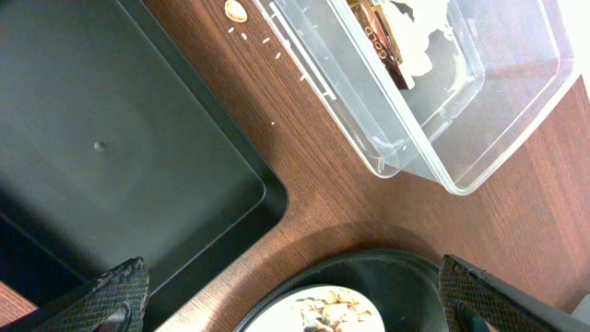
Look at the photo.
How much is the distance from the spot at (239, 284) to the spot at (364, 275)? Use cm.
They're about 14.4cm apart.
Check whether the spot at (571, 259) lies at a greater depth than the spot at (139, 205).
Yes.
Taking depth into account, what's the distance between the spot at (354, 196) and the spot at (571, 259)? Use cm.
It comes to 45.5cm.
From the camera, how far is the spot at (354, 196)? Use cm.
That's 32.9cm.
